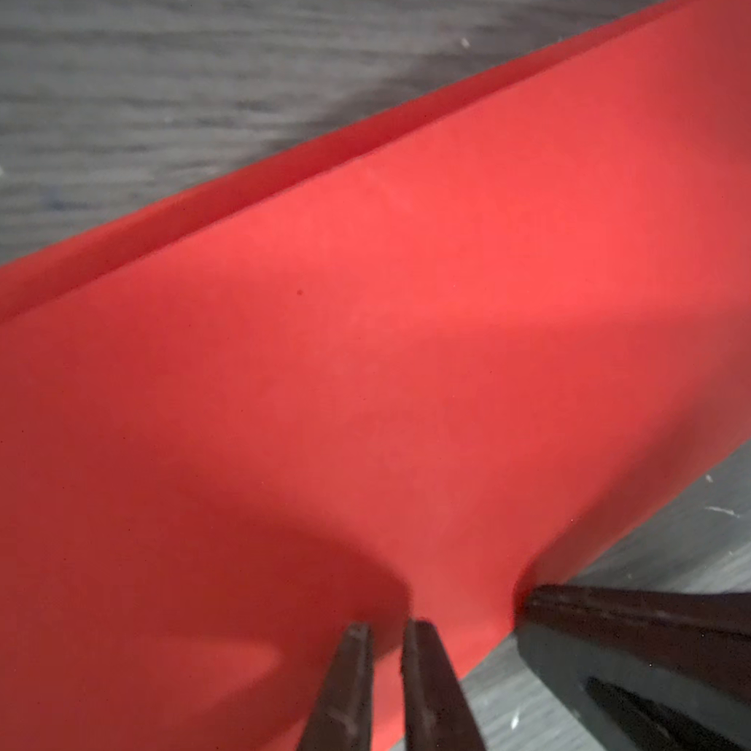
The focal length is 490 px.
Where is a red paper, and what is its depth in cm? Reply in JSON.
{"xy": [39, 524], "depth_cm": 6.6}
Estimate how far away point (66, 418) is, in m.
0.066
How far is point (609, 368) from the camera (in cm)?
10.7
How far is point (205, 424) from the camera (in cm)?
7.4
